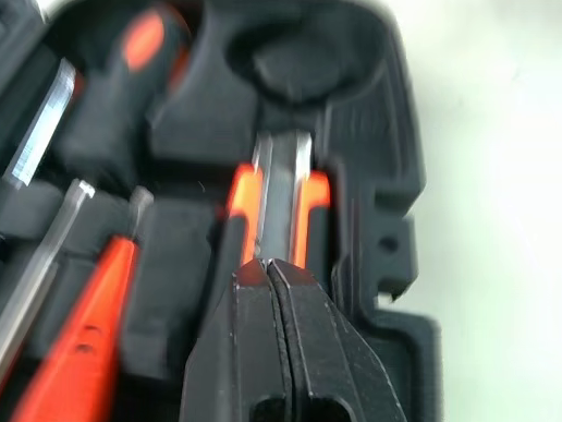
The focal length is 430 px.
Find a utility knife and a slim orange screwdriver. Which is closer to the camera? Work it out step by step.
Utility knife: pixel (279, 196), depth ~ 12.5 cm
Slim orange screwdriver: pixel (63, 372), depth ~ 9.3 cm
Comparison: 9.3 < 12.5
Answer: slim orange screwdriver
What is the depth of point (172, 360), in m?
0.100
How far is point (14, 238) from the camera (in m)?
0.119
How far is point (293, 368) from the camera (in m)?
0.061
